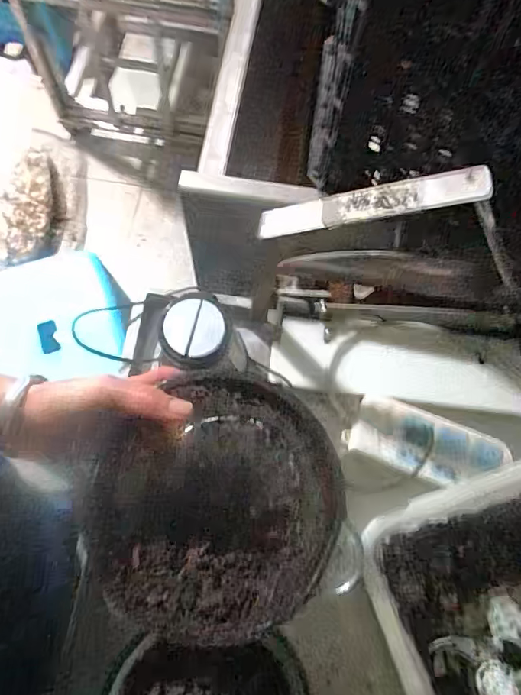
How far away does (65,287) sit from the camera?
1.291 metres

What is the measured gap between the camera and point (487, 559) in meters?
0.504

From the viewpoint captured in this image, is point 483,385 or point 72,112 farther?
point 72,112

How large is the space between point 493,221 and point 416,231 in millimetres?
88

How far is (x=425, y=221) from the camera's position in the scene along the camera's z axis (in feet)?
1.922

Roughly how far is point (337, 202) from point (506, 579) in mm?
435

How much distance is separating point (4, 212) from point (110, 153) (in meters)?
0.447

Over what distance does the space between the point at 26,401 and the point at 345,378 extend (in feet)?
1.234

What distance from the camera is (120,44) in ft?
6.418

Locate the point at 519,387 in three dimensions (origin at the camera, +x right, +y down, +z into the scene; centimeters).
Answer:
(33.2, 5.1, 60.6)

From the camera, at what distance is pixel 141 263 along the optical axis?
145.5 centimetres

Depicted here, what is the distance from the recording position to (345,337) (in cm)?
60.0

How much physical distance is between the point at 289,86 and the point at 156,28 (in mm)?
1203

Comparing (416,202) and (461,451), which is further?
(461,451)

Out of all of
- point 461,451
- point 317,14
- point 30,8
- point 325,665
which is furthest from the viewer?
point 30,8

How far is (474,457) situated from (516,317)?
0.184m

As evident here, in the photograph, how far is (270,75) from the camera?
990mm

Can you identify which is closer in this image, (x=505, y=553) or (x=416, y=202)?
(x=416, y=202)

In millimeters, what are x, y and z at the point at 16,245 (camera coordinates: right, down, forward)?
(-703, -294, 1360)

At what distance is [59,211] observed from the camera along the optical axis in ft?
4.775

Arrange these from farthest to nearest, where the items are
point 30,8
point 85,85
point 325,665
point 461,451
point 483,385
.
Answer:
point 85,85 > point 30,8 > point 483,385 > point 461,451 > point 325,665

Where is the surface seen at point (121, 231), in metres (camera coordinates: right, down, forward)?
(-0.427, -0.357, 1.446)

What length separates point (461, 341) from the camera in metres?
0.621
